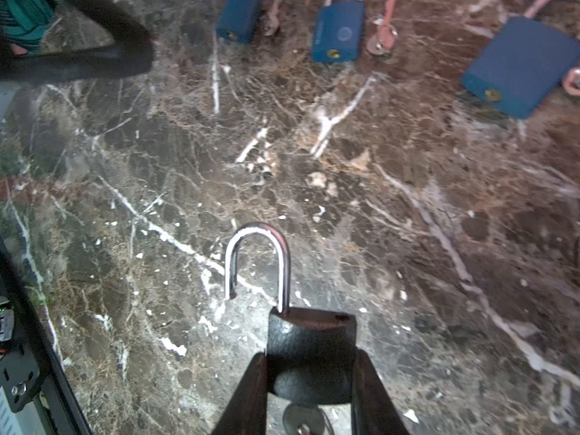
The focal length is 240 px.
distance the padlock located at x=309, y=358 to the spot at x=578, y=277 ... 16 cm
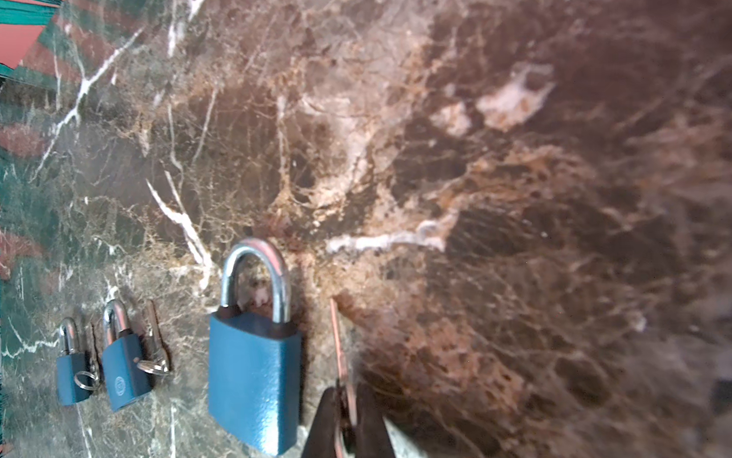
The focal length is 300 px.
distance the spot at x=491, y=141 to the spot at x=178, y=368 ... 18 cm
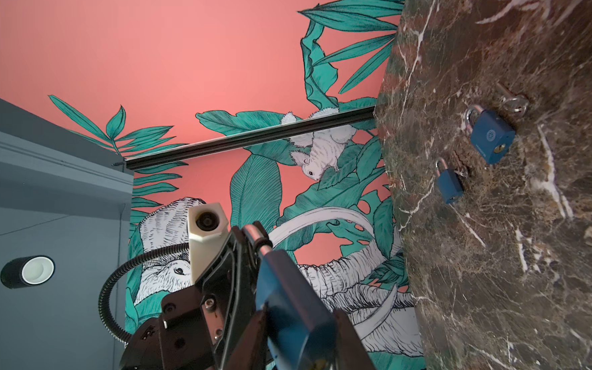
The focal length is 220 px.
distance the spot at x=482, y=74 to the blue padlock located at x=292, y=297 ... 29 cm
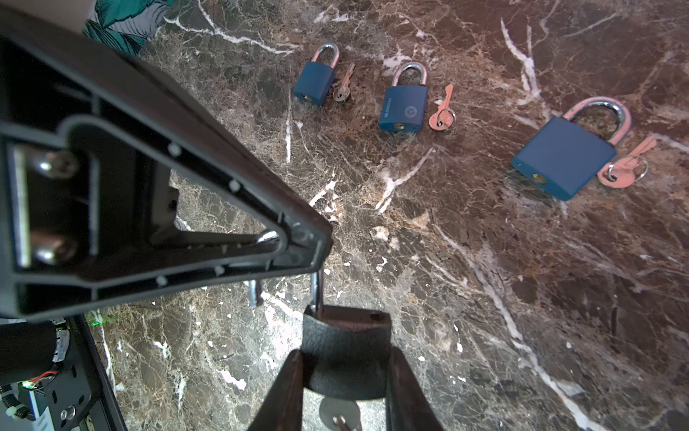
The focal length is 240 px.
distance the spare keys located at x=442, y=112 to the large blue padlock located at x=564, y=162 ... 9 cm
